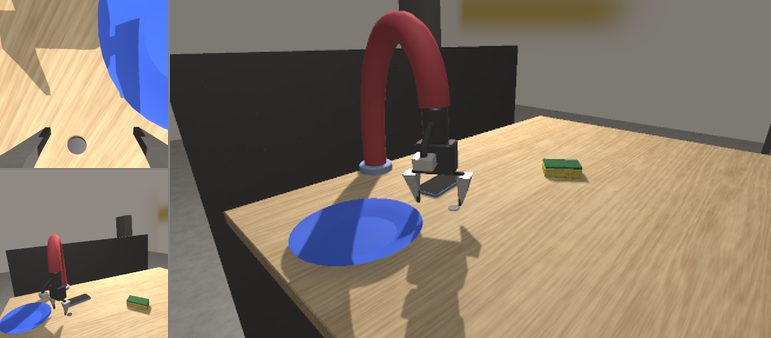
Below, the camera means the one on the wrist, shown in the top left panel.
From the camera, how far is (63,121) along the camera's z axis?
0.14m

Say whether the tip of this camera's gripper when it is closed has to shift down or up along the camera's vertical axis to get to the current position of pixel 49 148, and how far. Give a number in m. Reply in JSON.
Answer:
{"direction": "down", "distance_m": 0.041}

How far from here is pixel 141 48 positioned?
0.375ft

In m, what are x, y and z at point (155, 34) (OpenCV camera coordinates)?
(0.077, -0.054, 0.113)

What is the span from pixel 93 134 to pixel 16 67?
0.418 feet

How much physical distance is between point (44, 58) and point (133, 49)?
0.10 metres

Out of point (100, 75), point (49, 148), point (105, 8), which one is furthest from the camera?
point (49, 148)

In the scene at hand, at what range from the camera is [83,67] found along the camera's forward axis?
13.1 centimetres

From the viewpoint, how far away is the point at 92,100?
13.6 centimetres

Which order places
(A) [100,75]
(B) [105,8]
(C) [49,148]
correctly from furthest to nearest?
(C) [49,148] > (A) [100,75] > (B) [105,8]

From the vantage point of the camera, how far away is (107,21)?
0.10 m

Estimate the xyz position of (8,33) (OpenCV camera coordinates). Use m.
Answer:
(-0.086, -0.058, 0.133)

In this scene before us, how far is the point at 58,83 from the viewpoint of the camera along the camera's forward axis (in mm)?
137

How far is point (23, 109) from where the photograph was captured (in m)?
0.15

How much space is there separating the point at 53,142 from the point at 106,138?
0.239 ft

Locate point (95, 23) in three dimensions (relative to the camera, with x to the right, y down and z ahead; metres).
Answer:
(0.013, -0.067, 0.121)

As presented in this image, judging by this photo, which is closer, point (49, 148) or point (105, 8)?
point (105, 8)

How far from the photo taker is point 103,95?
13.4cm

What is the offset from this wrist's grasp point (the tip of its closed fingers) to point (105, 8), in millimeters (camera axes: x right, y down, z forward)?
(11, -116, -13)

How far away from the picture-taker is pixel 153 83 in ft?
0.38

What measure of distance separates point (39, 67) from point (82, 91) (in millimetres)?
59

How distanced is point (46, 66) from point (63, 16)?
0.06m

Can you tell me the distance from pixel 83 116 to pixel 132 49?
0.10 meters

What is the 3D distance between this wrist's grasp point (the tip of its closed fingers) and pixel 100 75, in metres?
0.06
